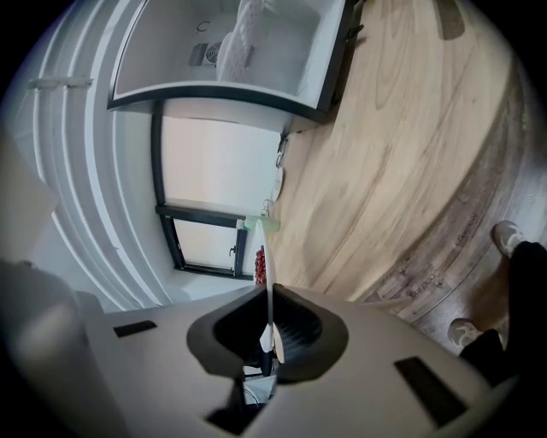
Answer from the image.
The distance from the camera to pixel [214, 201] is 112.1 cm.
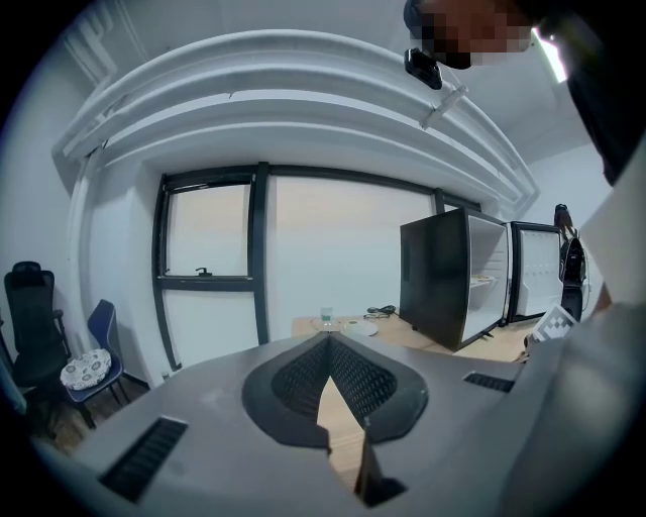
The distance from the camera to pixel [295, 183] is 110.4 cm.
